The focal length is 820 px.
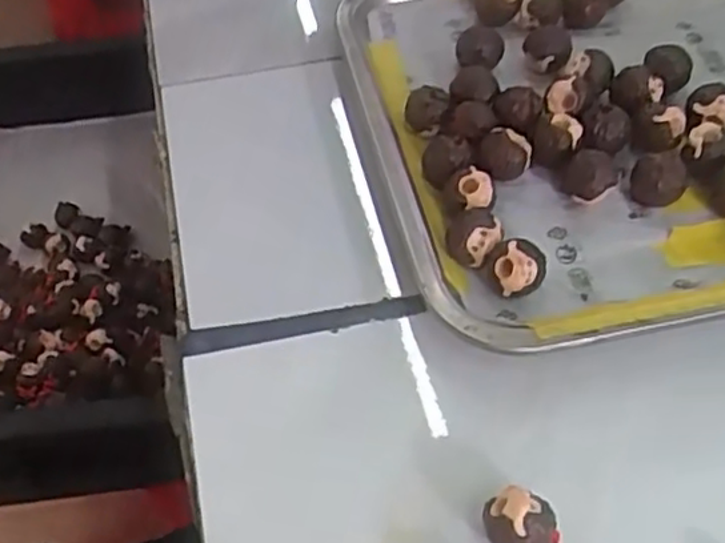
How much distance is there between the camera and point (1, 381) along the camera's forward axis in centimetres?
63.2

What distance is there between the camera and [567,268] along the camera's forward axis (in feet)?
1.274

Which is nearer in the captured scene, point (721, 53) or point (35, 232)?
point (721, 53)

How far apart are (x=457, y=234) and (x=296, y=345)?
0.089 metres

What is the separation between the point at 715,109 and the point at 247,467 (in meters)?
0.289

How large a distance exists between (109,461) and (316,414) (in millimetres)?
271

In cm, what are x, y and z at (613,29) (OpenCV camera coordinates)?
(15.0, -14.5, 50.0)

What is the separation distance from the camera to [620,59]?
0.481 m

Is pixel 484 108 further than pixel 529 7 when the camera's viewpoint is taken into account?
No

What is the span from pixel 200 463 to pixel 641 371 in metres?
0.184

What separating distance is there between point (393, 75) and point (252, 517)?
265 mm

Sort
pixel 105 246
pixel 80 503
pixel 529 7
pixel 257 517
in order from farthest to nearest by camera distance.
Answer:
1. pixel 105 246
2. pixel 80 503
3. pixel 529 7
4. pixel 257 517

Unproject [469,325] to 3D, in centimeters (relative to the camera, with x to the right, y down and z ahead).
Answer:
(4.4, 2.2, 34.3)

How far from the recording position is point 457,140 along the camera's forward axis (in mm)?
405

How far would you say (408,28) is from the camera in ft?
1.697

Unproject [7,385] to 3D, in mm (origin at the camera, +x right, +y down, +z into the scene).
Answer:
(-278, 89, 631)

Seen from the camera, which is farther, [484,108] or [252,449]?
[484,108]

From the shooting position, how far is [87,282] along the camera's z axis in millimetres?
705

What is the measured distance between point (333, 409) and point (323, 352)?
27mm

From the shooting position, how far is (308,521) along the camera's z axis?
318 millimetres

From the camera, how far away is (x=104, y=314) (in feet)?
2.247

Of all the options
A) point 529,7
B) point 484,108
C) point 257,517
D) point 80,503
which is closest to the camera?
point 257,517

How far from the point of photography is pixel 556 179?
1.361 ft
